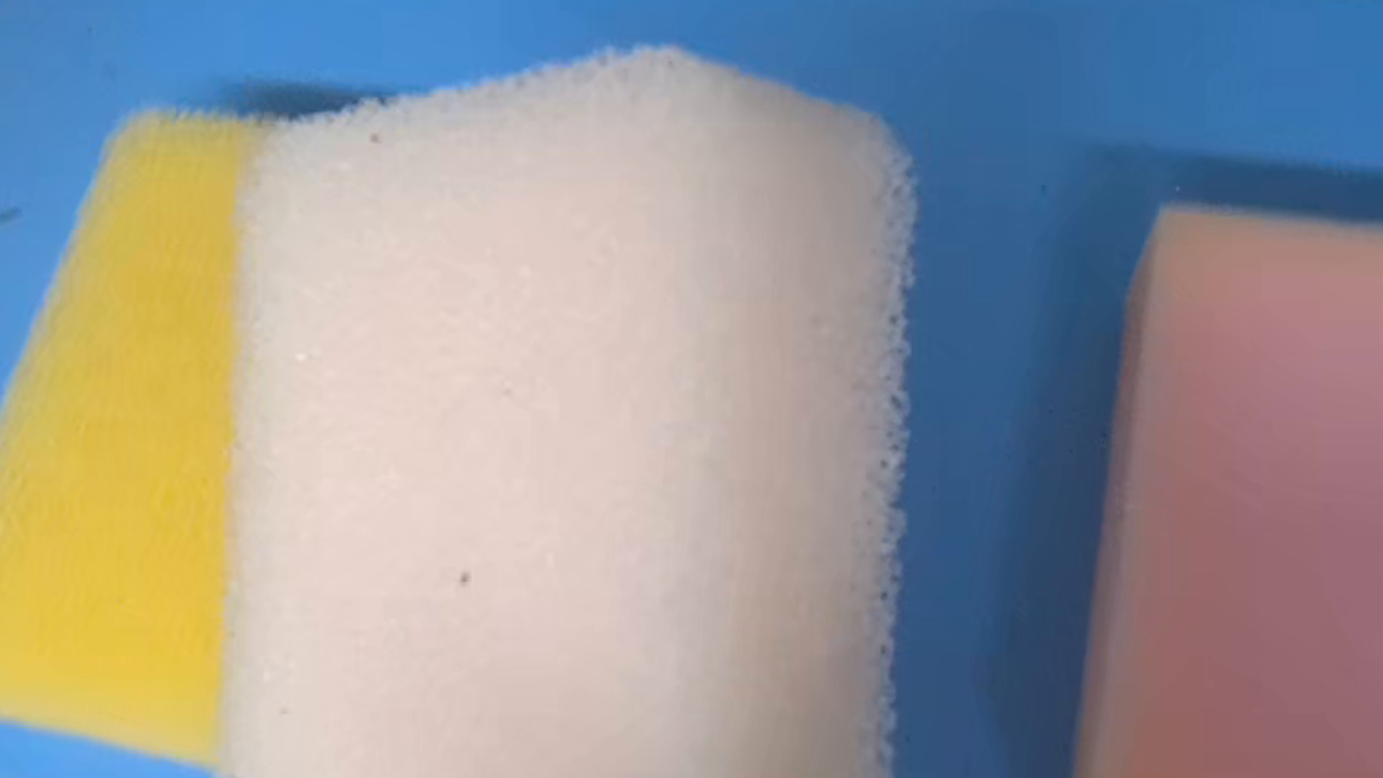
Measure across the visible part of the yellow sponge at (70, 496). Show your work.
Real span ≈ 10.0 cm
Opposite edges: (53, 727), (94, 180)
Apparent span = √((94 − 53)² + (727 − 180)²) = 549 px
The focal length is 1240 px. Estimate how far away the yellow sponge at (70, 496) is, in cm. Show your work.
Distance = focal length × real span / apparent span = 1240 × 10.0 / 549 = 22.6 cm
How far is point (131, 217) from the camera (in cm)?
24.2
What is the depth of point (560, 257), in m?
0.108
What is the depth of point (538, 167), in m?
0.112
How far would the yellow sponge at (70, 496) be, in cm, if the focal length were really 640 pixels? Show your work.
Distance = focal length × real span / apparent span = 640 × 10.0 / 549 = 11.7 cm
